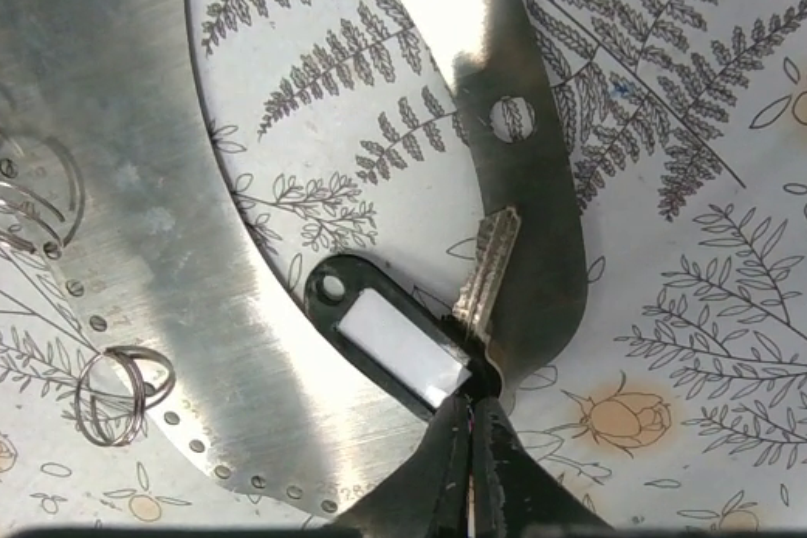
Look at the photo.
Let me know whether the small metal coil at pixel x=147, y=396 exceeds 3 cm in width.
nope
